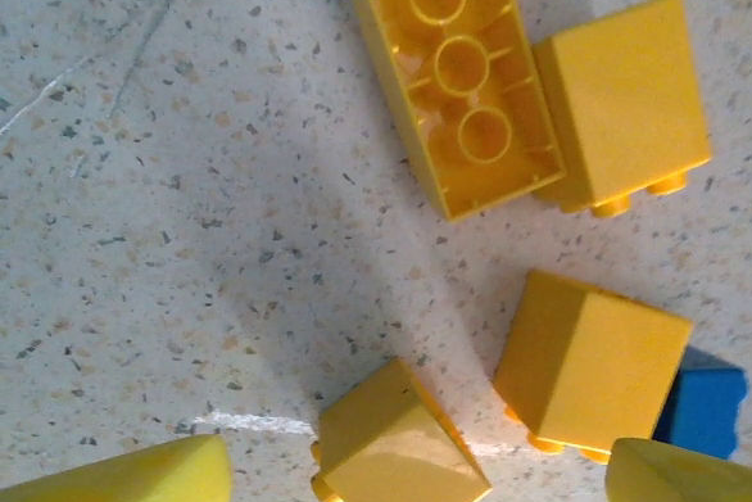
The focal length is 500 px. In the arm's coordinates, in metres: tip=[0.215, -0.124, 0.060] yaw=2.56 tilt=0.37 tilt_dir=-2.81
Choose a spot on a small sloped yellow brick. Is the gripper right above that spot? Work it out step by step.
Small sloped yellow brick: pixel (398, 450)
Spot straight below the gripper: (392, 406)
Error right in the image ≈ 0.000 m
Error up in the image ≈ -0.009 m
Image right, in the arm's axes = (cos(yaw), sin(yaw)) = (cos(2.56), sin(2.56)) = (-0.836, 0.549)
Image up, in the arm's axes = (-sin(yaw), cos(yaw)) = (-0.549, -0.836)
Move = error right × image right + error up × image up = 0.000 × (-0.836, 0.549) + (-0.009) × (-0.549, -0.836) = (0.005, 0.008) m
Goal = tip + move = (0.215, -0.124) + (0.005, 0.008) = (0.220, -0.116) m
Length of the move = √(0.005² + 0.008²) = 0.009 m
Lined up (within 0.02 m)? 0.009 < 0.02, so yes
